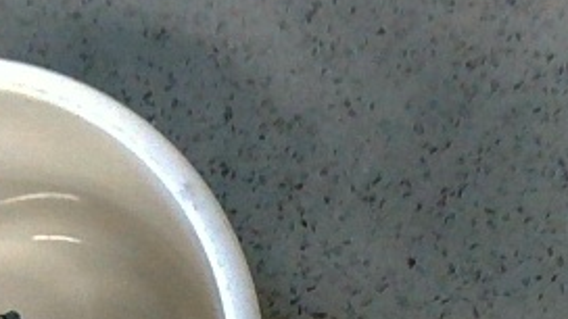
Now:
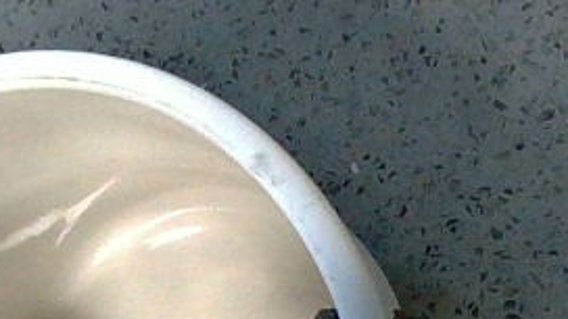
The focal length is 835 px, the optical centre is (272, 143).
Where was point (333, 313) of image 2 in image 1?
on the gripper
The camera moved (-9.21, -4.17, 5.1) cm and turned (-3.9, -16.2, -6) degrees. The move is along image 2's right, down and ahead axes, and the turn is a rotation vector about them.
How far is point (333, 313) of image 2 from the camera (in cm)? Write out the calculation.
Match in image 1: it moves with the camera, so can't triangulate
Depth by eye ≈ 9.5 cm
